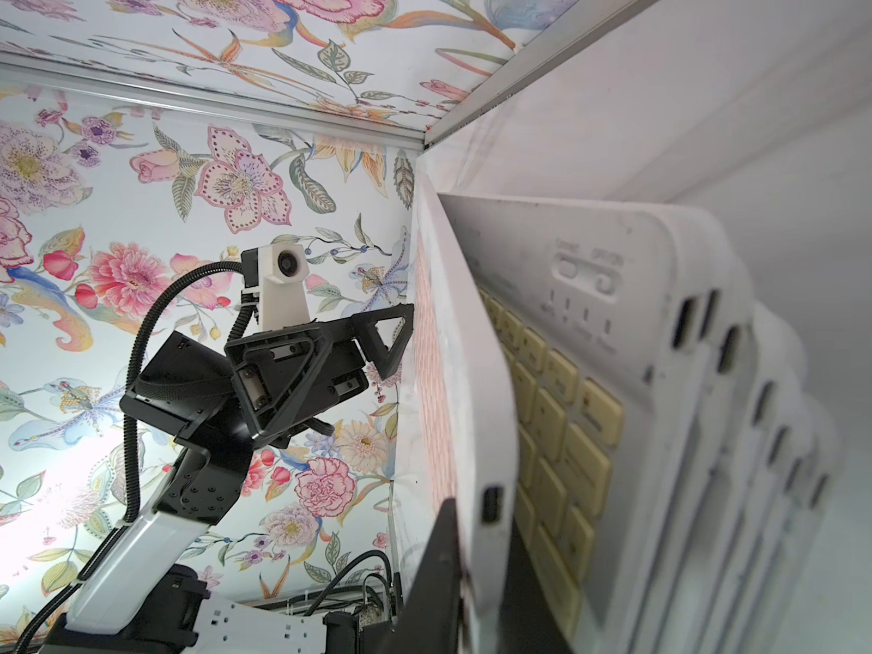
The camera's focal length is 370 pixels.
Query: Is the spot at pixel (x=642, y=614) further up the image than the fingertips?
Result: No.
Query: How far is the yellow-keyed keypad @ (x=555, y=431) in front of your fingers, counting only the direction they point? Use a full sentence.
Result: The axial distance from the jaws to the yellow-keyed keypad @ (x=555, y=431) is 1.1 cm.
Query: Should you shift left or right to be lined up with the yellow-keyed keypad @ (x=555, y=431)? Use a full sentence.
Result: The yellow-keyed keypad @ (x=555, y=431) is positioned to the gripper's right.
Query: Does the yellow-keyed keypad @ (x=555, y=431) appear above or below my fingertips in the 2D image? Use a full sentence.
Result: The yellow-keyed keypad @ (x=555, y=431) appears above the fingertips in the 2D image.
